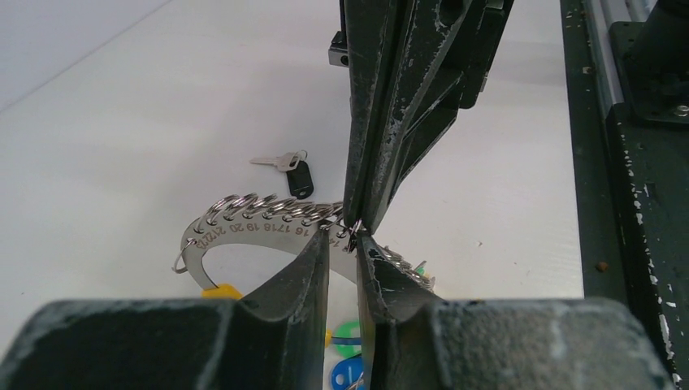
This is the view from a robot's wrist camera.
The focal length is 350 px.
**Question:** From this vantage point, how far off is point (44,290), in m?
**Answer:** That's 0.28m.

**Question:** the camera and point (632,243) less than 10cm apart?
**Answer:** No

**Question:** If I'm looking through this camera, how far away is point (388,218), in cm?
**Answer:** Point (388,218) sits about 29cm away.

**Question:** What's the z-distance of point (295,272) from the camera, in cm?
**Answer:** 10cm from the camera.

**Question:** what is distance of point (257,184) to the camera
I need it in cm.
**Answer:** 33cm.

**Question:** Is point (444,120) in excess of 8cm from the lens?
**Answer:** Yes

